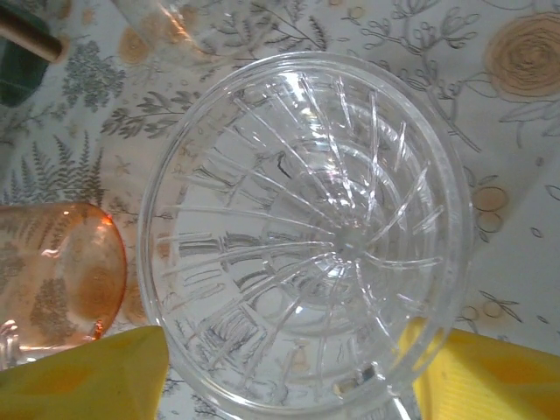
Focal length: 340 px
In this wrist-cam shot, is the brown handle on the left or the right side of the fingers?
Hmm, left.
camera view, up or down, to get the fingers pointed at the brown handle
Up, toward the brown handle.
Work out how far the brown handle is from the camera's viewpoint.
Close to 25.5cm.
